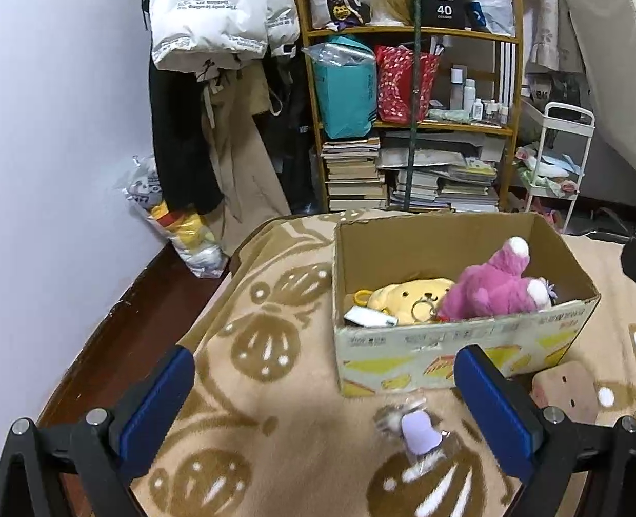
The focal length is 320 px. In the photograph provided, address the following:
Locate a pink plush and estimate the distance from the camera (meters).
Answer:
(489,288), 0.225 meters

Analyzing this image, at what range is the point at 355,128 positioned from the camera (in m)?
0.943

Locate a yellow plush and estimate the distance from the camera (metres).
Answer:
(401, 298), 0.321 metres

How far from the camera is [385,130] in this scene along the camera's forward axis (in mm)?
996

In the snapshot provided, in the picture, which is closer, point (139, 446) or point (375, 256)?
point (139, 446)

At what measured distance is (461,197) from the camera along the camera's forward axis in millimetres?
1075

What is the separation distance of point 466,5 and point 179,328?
1.435 metres

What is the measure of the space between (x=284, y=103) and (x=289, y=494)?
112.1 centimetres

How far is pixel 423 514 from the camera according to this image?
0.621ft

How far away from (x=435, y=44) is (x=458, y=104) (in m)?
0.248

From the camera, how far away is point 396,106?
0.896 meters

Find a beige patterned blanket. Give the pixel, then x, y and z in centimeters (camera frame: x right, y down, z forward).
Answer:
[278,488], at (-3.6, 20.5, 22.6)

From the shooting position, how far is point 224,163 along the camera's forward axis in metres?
0.969

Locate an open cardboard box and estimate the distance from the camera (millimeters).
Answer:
[432,339], 219 millimeters

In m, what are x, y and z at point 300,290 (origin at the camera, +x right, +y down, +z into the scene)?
(-0.023, 0.044, 0.428)

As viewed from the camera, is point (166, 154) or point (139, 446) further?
point (166, 154)

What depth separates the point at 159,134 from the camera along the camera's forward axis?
802mm

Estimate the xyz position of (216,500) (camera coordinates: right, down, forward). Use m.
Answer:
(-0.098, 0.229, 0.224)

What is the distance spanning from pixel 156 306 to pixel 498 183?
1376mm

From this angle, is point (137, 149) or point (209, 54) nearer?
point (209, 54)

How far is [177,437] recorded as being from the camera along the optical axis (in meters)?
0.279
